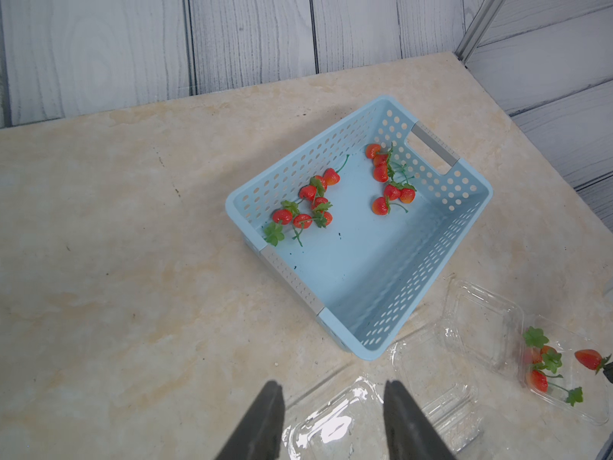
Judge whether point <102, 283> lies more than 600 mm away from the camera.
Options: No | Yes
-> No
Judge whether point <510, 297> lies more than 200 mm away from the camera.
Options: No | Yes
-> Yes
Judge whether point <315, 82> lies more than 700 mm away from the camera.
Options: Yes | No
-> No
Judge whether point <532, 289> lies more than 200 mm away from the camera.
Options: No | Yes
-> Yes
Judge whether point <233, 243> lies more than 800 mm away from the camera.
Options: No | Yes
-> No
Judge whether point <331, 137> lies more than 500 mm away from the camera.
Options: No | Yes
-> No
